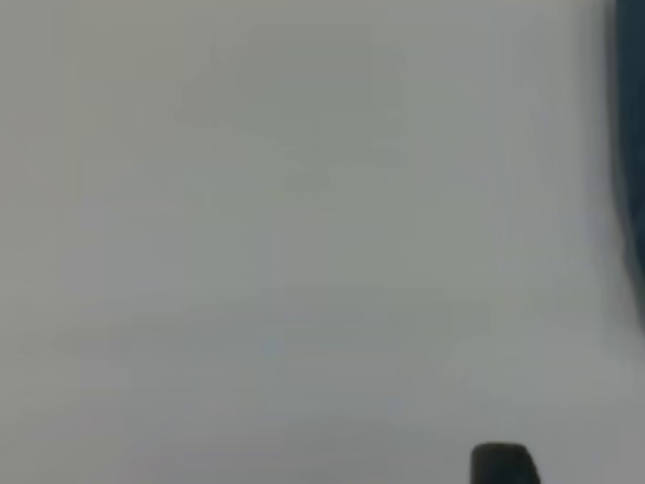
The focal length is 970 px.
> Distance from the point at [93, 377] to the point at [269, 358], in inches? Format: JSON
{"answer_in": 3.3}
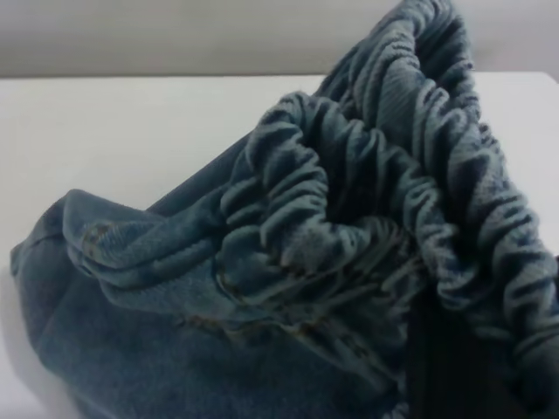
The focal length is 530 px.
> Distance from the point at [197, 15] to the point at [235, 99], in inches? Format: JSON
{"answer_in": 3.1}
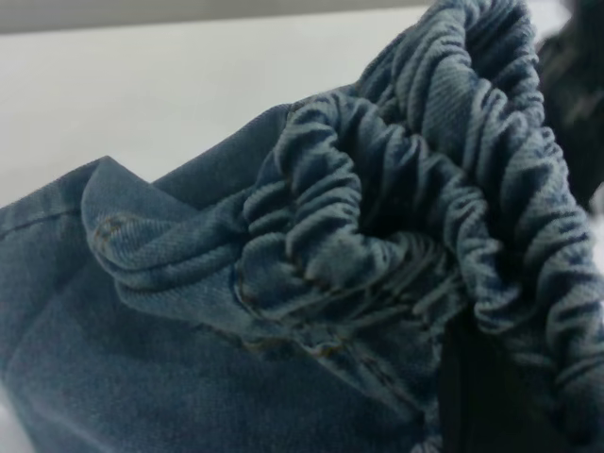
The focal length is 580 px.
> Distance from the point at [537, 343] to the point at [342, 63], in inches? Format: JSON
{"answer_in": 16.6}
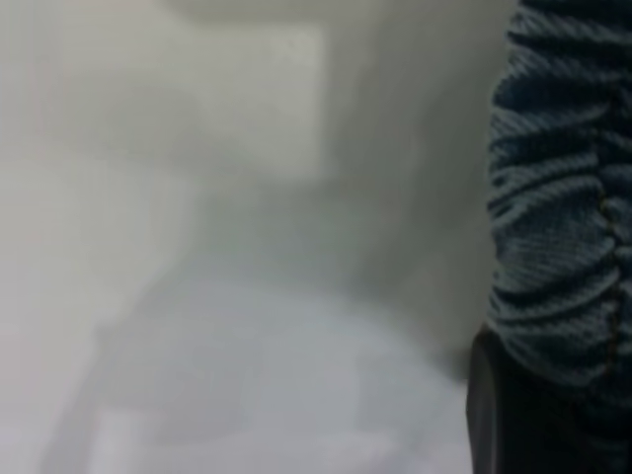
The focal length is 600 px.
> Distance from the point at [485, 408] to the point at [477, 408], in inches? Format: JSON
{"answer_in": 0.4}
